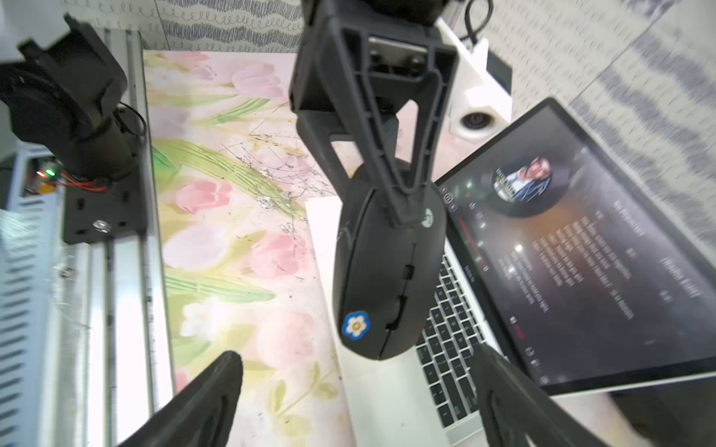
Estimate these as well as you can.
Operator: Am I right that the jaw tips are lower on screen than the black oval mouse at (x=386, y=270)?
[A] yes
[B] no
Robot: [A] yes
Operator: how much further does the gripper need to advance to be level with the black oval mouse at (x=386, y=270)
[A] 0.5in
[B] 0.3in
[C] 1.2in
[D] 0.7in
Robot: [C] 1.2in
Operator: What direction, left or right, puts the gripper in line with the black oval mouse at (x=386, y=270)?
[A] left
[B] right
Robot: [B] right
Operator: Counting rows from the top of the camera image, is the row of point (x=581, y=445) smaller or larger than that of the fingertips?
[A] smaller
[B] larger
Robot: [B] larger
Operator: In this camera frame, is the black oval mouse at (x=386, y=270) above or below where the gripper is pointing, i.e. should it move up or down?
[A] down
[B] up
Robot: [B] up
